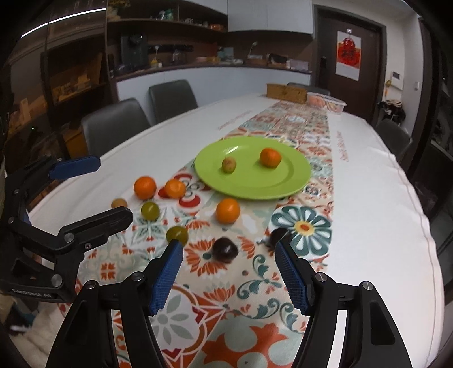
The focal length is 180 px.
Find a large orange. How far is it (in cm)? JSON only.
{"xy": [228, 210], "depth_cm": 22.0}
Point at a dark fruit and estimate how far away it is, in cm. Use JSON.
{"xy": [225, 250], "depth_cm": 18.1}
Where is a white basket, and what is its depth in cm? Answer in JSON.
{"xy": [320, 101], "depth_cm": 82.4}
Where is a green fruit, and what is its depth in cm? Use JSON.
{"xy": [150, 210], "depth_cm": 22.7}
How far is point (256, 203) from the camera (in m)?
0.262
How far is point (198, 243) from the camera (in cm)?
21.0
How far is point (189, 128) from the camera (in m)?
0.522
